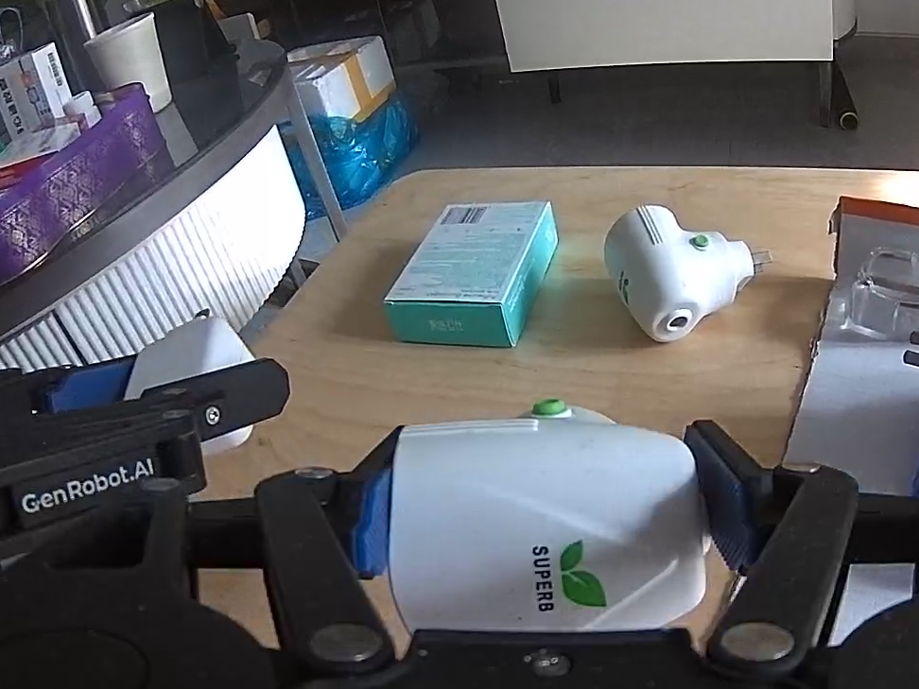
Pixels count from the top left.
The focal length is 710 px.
**Question:** If the image were flipped top-to-bottom, would the bottle @ (916, 290) lie to the right or left of the vaporizer?
Options: right | left
**Answer:** right

**Question:** If the vaporizer is tapped gently on its left side as the camera sees it, so it shifts a bit, are the bottle @ (916, 290) and the vaporizer closer together or further apart afterwards?
Options: further apart | closer together
**Answer:** closer together

